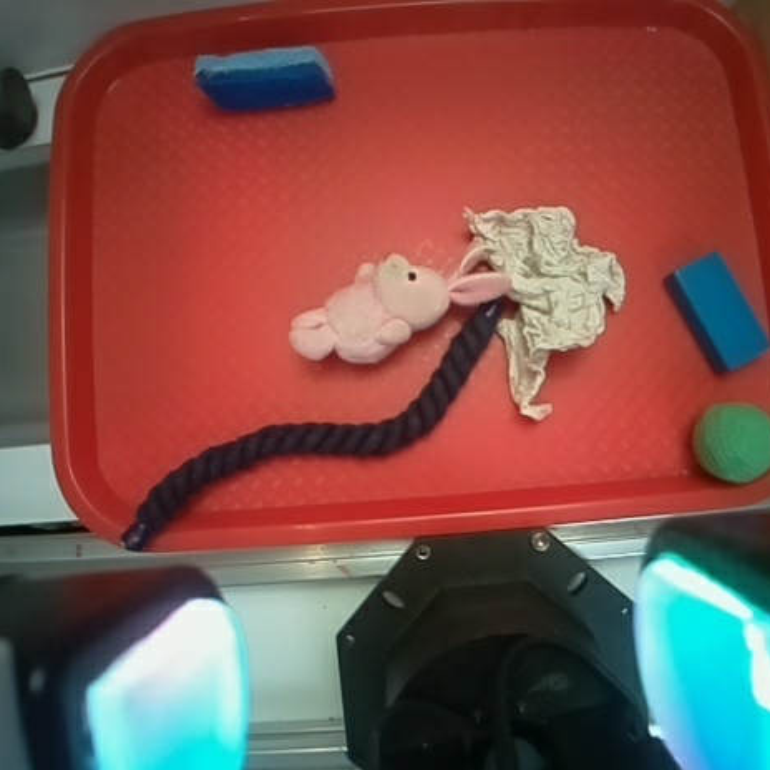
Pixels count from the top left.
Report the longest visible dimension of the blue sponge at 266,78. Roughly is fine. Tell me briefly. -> Estimated 7 cm.
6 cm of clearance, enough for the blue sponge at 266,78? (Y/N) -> Y
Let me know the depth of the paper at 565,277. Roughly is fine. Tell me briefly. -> 27 cm.
